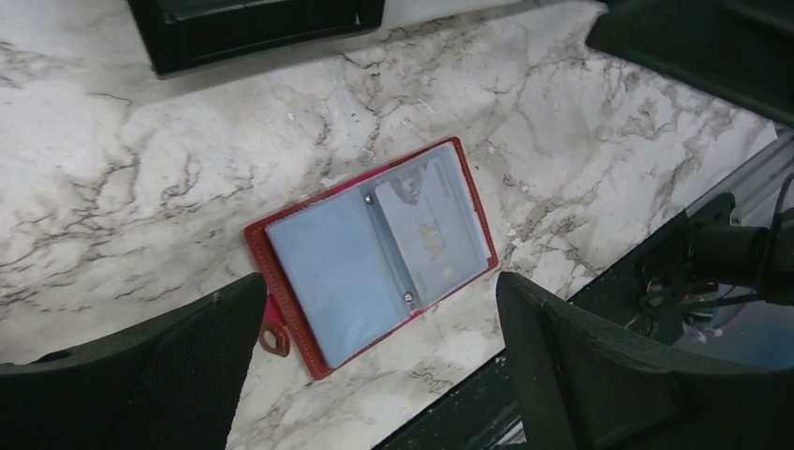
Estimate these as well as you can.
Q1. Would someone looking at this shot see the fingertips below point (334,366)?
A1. no

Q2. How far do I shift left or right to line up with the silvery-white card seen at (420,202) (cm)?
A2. 2.1 cm to the right

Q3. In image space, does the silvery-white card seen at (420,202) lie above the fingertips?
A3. yes

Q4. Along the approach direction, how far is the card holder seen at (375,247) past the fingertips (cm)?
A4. 7.5 cm

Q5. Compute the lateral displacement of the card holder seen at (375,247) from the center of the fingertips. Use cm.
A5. 0.8 cm to the left

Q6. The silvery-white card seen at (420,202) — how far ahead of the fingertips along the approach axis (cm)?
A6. 10.5 cm

